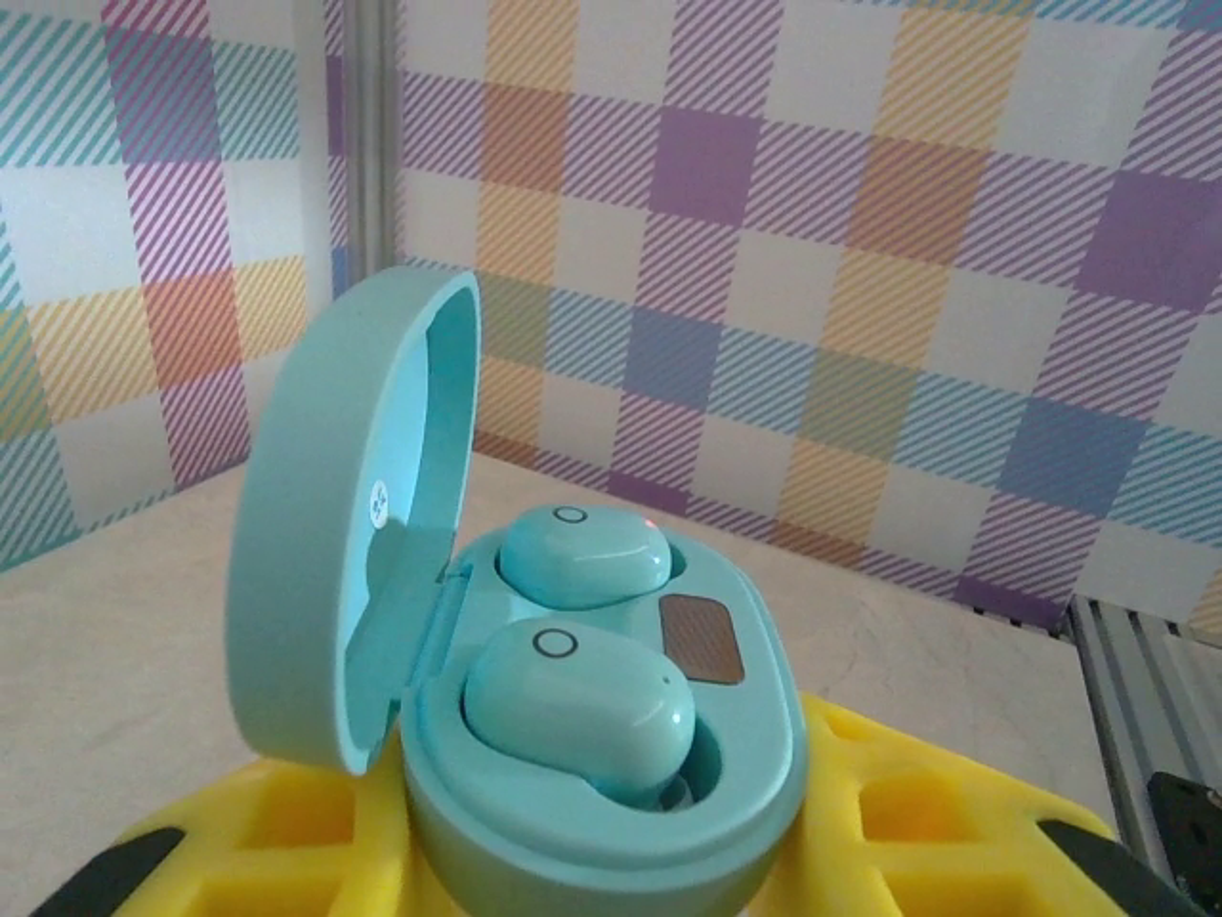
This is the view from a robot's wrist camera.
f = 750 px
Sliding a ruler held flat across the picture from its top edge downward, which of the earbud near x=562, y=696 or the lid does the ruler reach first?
the lid
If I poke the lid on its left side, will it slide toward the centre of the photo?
yes
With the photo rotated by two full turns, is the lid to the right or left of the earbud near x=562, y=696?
left
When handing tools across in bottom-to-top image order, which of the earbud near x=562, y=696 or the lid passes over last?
the lid
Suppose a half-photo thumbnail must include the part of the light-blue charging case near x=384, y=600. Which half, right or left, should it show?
left
